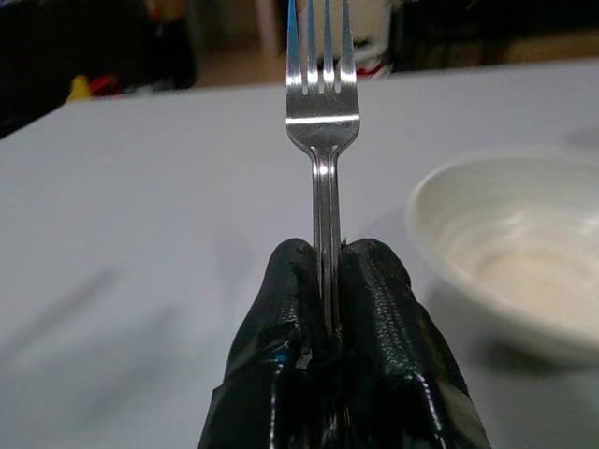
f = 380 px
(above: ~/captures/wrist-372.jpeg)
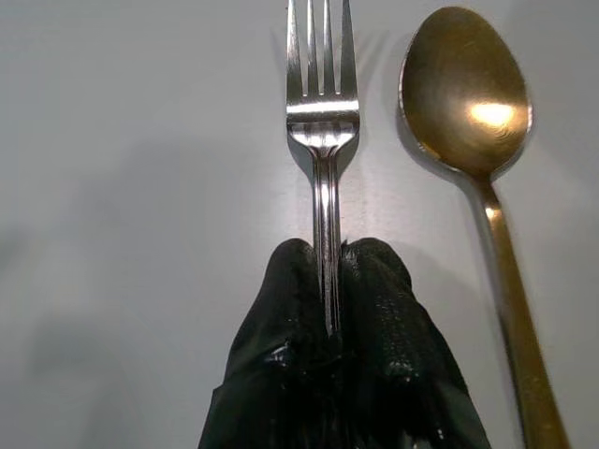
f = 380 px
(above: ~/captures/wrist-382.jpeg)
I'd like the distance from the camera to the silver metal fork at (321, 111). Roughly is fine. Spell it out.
Eleven centimetres
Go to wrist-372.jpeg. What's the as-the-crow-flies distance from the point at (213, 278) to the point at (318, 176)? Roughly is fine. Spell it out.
Fifteen centimetres
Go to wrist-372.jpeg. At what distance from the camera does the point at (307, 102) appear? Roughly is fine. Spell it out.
Thirteen centimetres
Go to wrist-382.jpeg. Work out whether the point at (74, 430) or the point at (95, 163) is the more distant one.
The point at (95, 163)
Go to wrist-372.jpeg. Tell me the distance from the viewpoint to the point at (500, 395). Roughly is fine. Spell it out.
Sixteen centimetres
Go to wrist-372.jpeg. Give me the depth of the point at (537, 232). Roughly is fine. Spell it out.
Twenty-one centimetres
